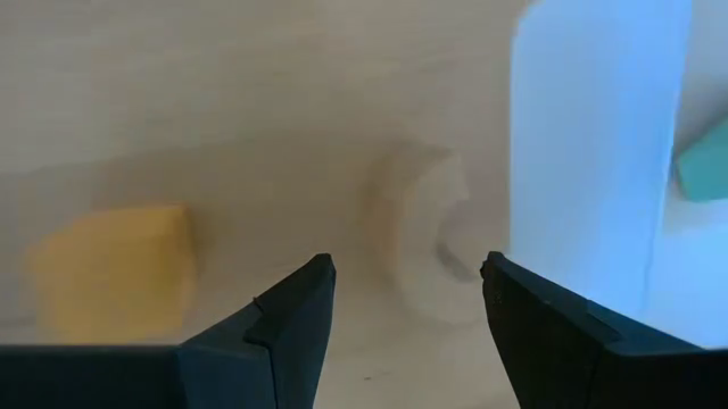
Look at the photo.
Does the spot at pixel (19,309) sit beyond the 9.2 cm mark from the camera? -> Yes.
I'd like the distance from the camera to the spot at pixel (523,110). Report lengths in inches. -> Roughly 5.7 in.
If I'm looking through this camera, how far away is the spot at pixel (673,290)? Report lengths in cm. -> Roughly 20.4 cm.
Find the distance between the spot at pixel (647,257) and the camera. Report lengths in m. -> Roughly 0.190 m.
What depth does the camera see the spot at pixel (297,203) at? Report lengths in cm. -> Roughly 13.3 cm.
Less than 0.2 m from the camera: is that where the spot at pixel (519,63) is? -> Yes.
